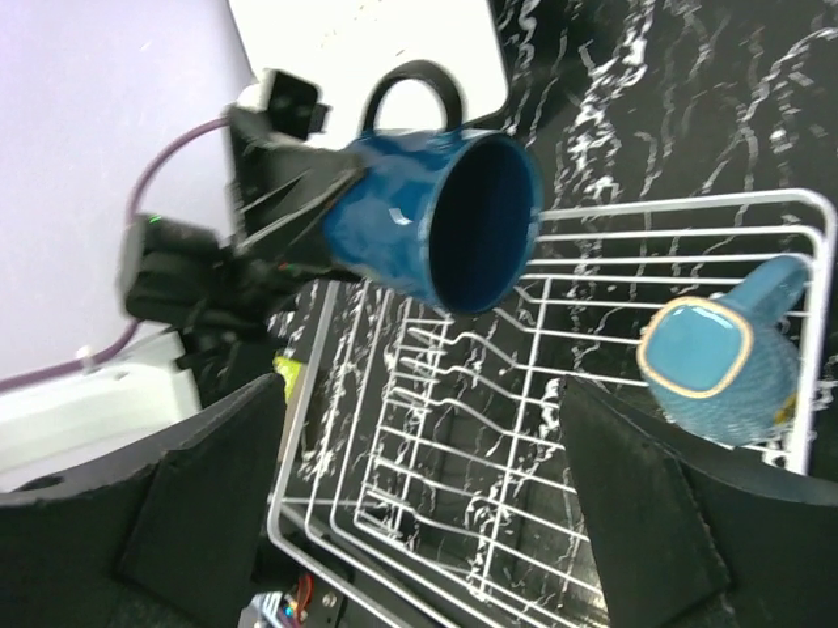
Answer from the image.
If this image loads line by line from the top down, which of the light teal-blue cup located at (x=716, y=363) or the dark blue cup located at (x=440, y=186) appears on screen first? the dark blue cup
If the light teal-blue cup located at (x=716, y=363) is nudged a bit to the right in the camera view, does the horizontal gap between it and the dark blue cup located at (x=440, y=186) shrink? no
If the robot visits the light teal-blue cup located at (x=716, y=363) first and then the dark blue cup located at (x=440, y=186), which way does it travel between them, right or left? left
